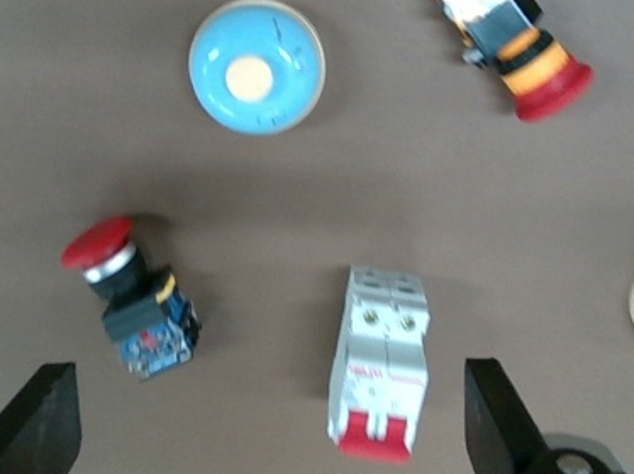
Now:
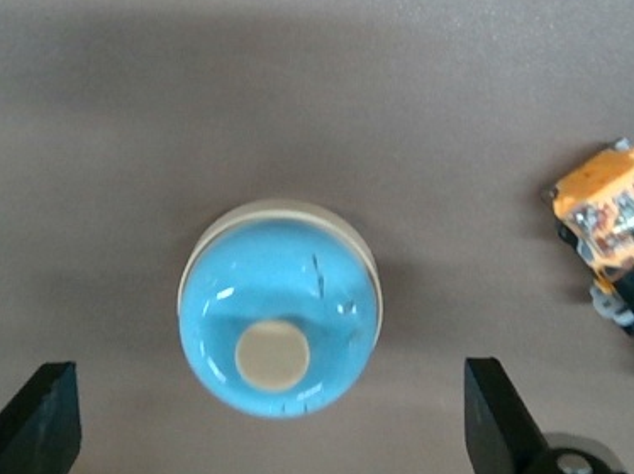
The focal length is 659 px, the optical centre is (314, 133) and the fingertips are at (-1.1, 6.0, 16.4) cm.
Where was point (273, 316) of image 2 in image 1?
[250, 55]
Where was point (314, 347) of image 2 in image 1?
[277, 73]
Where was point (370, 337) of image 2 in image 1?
[315, 78]
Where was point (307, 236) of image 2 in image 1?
[270, 11]
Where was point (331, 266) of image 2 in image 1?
[287, 27]
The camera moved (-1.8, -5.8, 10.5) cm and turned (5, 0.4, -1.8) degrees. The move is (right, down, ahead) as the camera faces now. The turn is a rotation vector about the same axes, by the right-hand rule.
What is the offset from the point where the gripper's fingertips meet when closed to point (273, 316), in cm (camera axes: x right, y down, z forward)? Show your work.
Match in image 1: (250, 55)
Lens distortion: small
With the camera's turn undone = (250, 55) rotated by (-5, -0.4, 1.8) degrees = (247, 111)
Disparity in y = 111 - 316 = -205 px
Pixels from centre = 111 - 133 = -22 px
Depth = (focal length * move down - pixels from centre * move ahead) / disparity = (659 * (-5.8) - (-22) * 10.5) / (-205) = (-3822.2 - (-231)) / (-205) = -3591.2 / (-205) = 17.5 cm
Right of the camera = (x - centre x) * depth / focal length = (273 - 314) * 17.5 / 659 = -1.1 cm
Down from the camera = (y - centre y) * depth / focal length = (316 - 133) * 17.5 / 659 = 4.9 cm
Offset = (right, down, depth) - fingertips = (-1.1, 4.9, 17.5) - (-1.1, 6.0, 16.4) = (0.0, -1.1, 1.1) cm
Would closing now pinch that exact spot? maybe
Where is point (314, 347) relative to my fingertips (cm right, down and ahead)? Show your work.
Match in image 1: (277, 73)
Lens distortion: small
With the camera's turn undone = (277, 73) rotated by (-5, -0.4, 1.8) degrees = (274, 129)
Disparity in y = 129 - 347 = -218 px
Pixels from centre = 129 - 133 = -4 px
Depth = (focal length * move down - pixels from centre * move ahead) / disparity = (659 * (-5.8) - (-4) * 10.5) / (-218) = (-3822.2 - (-42)) / (-218) = -3780.2 / (-218) = 17.3 cm
Right of the camera = (x - centre x) * depth / focal length = (314 - 314) * 17.3 / 659 = 0.0 cm
Down from the camera = (y - centre y) * depth / focal length = (347 - 133) * 17.3 / 659 = 5.6 cm
Offset = (right, down, depth) - fingertips = (0.0, 5.6, 17.3) - (-1.1, 6.0, 16.4) = (1.1, -0.4, 0.9) cm
Would closing now pinch that exact spot? maybe
